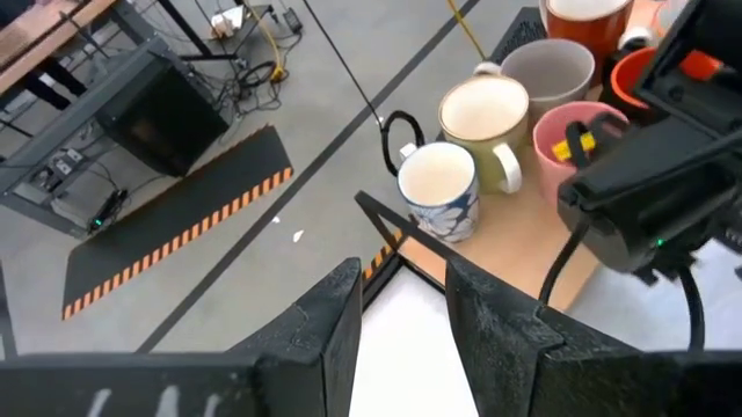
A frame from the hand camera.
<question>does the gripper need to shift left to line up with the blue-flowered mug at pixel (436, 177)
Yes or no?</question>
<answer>No.</answer>
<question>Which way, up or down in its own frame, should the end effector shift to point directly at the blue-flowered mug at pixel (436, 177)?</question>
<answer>down</answer>
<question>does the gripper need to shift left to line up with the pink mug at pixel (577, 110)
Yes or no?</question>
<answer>No.</answer>
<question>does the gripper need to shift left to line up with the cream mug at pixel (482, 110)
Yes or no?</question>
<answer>No.</answer>
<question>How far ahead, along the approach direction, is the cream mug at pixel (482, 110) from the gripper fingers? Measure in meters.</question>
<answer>0.319</answer>
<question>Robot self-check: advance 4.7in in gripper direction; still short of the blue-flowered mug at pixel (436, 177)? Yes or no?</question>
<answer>Yes.</answer>
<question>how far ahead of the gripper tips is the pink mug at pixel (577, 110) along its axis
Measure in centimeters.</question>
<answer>30.4</answer>
